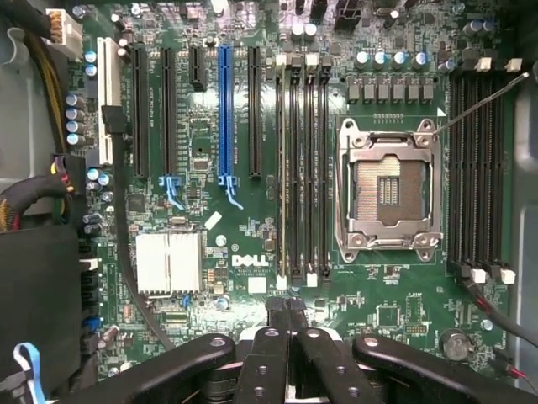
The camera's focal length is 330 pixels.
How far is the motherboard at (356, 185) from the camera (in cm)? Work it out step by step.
Real span ~ 30.3 cm
Opposite edges: (88, 189), (510, 184)
Apparent span = sqrt((510 - 88)**2 + (189 - 184)**2) = 422 px
Distance from the camera = focal length * real span / apparent span = 330 * 30.3 / 422 = 23.7 cm
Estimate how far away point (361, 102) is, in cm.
23.6
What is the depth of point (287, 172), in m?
0.237
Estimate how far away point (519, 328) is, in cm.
21.5
